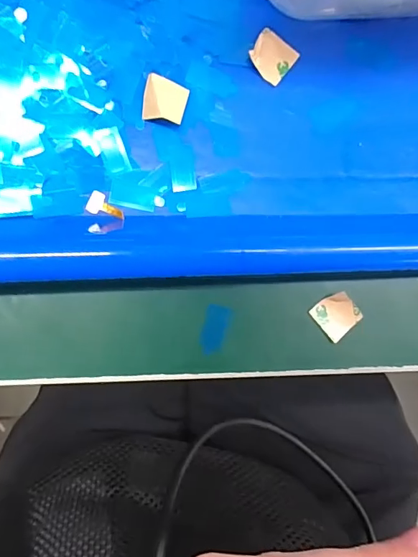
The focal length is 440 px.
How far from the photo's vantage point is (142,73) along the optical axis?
0.477ft

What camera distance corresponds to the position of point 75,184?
5.62 inches

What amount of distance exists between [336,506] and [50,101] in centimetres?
29.5

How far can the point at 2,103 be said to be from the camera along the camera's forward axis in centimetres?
13.6

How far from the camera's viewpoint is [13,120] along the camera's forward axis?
0.137 meters

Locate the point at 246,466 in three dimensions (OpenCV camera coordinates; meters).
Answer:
(0.026, 0.129, 0.301)

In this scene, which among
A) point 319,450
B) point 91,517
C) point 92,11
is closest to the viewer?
point 92,11

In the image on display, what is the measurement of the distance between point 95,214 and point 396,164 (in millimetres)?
109

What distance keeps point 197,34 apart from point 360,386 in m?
0.255

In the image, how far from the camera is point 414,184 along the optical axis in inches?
6.38

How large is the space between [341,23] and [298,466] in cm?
26.5

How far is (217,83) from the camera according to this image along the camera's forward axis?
5.93 inches

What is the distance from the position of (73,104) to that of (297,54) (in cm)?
7.9

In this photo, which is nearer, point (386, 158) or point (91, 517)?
point (386, 158)

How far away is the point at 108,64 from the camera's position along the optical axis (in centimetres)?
14.3

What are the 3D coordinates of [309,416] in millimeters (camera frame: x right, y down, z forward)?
(71, 98, 311)

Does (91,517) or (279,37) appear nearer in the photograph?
(279,37)

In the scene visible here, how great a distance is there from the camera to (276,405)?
1.022 ft

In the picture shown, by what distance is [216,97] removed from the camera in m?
0.151

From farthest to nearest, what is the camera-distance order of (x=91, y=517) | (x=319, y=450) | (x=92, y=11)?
(x=319, y=450)
(x=91, y=517)
(x=92, y=11)

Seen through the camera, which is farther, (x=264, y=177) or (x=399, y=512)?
(x=399, y=512)

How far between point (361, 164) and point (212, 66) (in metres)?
0.063

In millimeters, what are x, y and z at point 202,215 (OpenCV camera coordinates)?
(-2, -21, 149)
